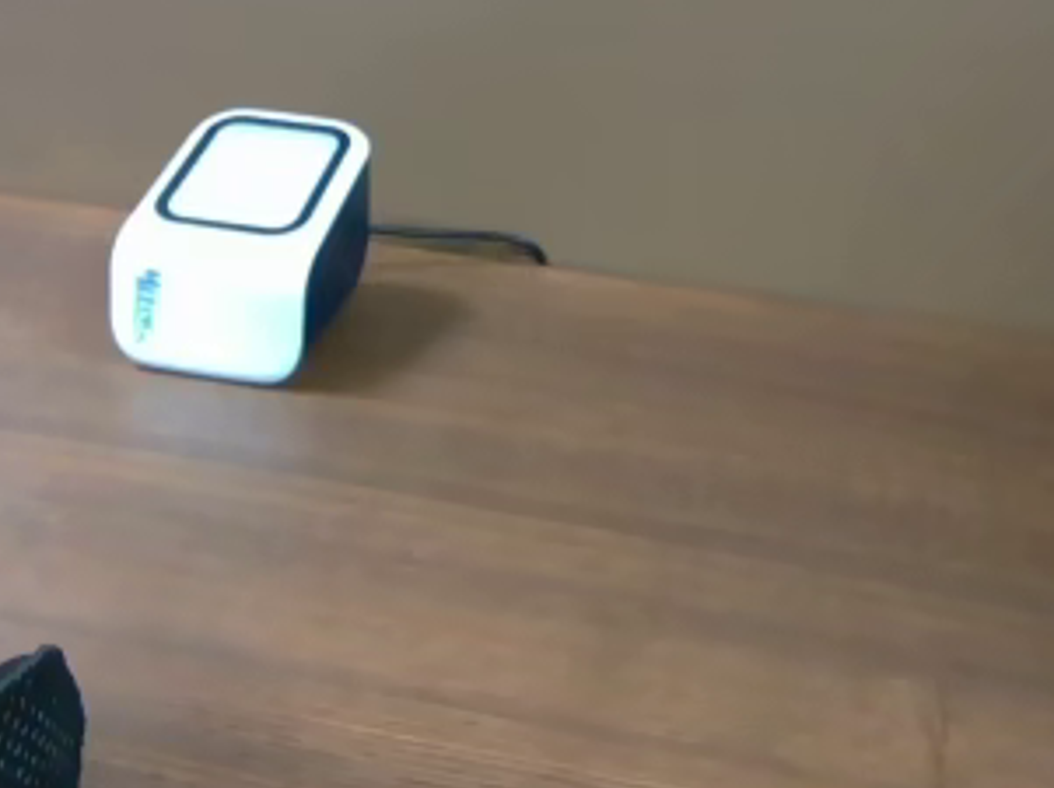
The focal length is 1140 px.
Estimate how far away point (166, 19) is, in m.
0.615
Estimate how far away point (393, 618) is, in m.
0.375
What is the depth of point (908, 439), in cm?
50.5
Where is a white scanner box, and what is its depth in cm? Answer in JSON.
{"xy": [236, 260], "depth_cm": 48.5}
